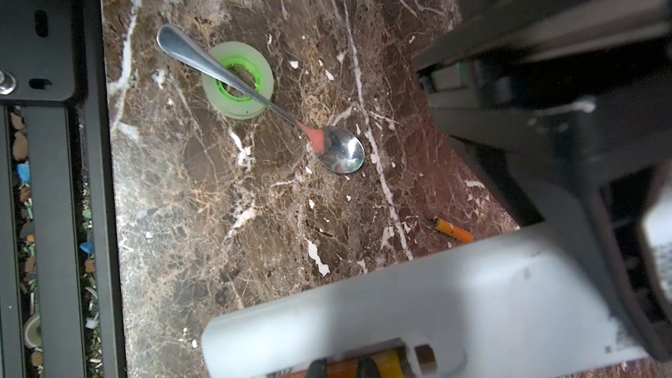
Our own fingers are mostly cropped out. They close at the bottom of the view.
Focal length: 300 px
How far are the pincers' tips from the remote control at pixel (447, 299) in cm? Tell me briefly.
approx 4.2 cm
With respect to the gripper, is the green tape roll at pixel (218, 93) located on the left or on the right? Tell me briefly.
left
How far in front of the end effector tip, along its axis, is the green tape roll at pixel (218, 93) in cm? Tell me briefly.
That'd be 16.6 cm.
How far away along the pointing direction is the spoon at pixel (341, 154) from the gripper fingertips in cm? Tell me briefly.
Approx. 16.3 cm.
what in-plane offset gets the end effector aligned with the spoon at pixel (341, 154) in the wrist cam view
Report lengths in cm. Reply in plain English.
0.4 cm right and 1.6 cm up in the gripper's own frame.
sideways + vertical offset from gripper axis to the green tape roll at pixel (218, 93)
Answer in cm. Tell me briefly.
It's 8.5 cm left and 5.9 cm up.
